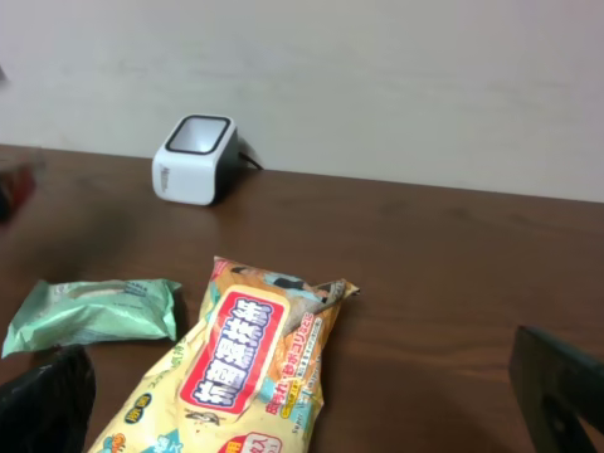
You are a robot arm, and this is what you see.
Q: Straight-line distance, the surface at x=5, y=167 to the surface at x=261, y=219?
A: 43.0 cm
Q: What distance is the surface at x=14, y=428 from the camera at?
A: 6.8 cm
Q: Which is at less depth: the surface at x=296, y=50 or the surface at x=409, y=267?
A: The surface at x=409, y=267
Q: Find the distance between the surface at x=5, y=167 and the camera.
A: 61.0 cm
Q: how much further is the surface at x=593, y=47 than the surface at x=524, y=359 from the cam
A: 37.9 cm
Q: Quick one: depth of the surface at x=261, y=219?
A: 49.2 cm
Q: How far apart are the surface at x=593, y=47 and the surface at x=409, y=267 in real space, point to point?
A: 33.7 cm
